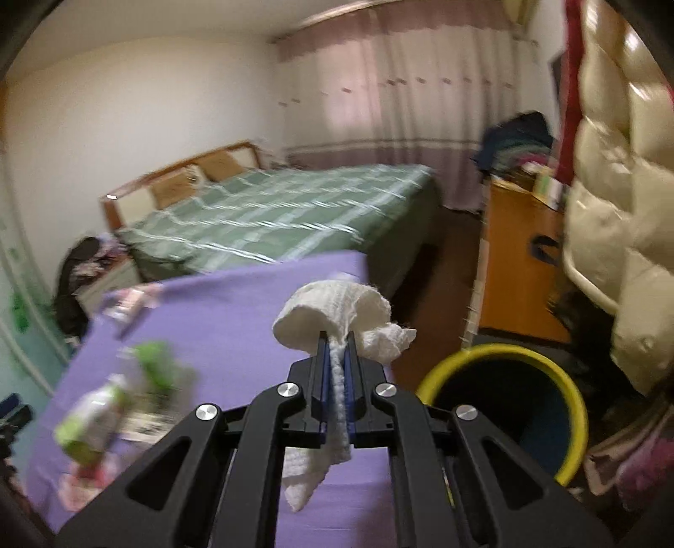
Q1. How far back from pixel (137, 253) is pixel (314, 157) along the optical axis? No need to be exact. Tell me briefly.
A1. Pixel (314, 157) is 1.7 meters farther back.

Q2. Please compute the straight-line distance between pixel (137, 253) and pixel (213, 168). No need to be exact. Tell me briefly.
A2. It comes to 1.3 meters.

Q3. Tell me how much more distant pixel (213, 168) is than pixel (411, 374). No need to be exact. Tell me briefly.
A3. 1.2 meters farther.

Q4. What's the camera depth reading for pixel (497, 216)? No need to be exact. Tell me briefly.
A4. About 1.0 meters from the camera.

Q5. Out of pixel (322, 67) and pixel (294, 265), which one is the farther away? Tell me briefly.
A5. Pixel (322, 67), I'd say.

